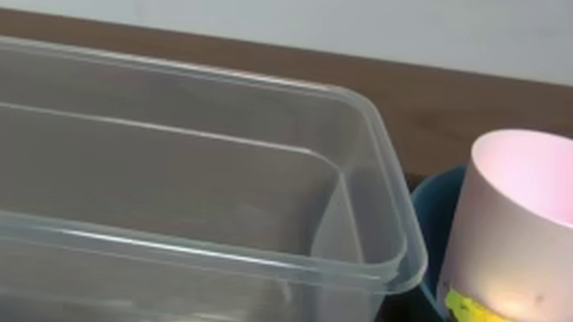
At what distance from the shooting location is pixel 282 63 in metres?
0.584

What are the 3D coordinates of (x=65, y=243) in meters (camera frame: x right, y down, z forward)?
(-0.067, 0.025, 0.205)

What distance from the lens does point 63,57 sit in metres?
0.307

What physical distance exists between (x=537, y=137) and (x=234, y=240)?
0.486 ft

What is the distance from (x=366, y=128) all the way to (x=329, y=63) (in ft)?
0.994

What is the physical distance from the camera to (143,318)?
23.3 cm

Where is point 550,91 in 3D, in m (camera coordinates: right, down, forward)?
(0.211, -0.057, 0.635)

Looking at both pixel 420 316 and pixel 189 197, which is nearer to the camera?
pixel 420 316

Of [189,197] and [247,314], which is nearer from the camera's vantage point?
[247,314]

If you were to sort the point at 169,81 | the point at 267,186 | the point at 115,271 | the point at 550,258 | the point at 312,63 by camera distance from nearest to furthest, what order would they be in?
the point at 115,271 → the point at 550,258 → the point at 169,81 → the point at 267,186 → the point at 312,63

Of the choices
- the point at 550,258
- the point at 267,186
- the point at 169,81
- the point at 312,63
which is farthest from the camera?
the point at 312,63

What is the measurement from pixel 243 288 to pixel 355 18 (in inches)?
16.58

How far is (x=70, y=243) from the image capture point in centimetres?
20.5

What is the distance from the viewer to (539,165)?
347mm

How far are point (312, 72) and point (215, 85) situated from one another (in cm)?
27.0

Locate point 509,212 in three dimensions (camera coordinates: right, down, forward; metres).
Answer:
(0.083, 0.020, 0.295)

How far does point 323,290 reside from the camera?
0.226 m

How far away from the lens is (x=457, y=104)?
0.581 m

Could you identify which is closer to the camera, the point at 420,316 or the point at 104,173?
the point at 420,316

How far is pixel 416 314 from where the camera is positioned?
0.308 metres

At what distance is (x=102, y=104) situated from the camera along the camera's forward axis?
1.049 feet

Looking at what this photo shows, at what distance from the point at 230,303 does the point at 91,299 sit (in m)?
0.046

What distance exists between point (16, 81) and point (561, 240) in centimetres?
23.7
